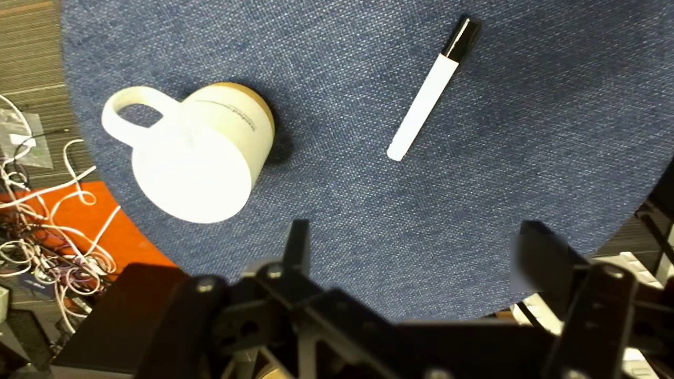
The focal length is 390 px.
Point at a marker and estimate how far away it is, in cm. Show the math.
Location: (431, 89)
Opposite edges: (390, 158), (471, 21)
Size in pixels = sqrt((471 - 390)**2 + (158 - 21)**2) = 159 px
Actual size ~ 13.5 cm
Distance = focal length * actual size / size in pixels = 390 * 13.5 / 159 = 33.1 cm
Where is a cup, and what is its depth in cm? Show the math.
Location: (195, 152)
Opposite edges: (131, 157), (270, 150)
Size in pixels = sqrt((270 - 131)**2 + (157 - 150)**2) = 139 px
Actual size ~ 10.5 cm
Distance = focal length * actual size / size in pixels = 390 * 10.5 / 139 = 29.5 cm
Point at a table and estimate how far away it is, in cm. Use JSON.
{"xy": [379, 226], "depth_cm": 44.2}
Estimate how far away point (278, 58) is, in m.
0.343
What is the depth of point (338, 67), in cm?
34.4
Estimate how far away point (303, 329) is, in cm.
9.5
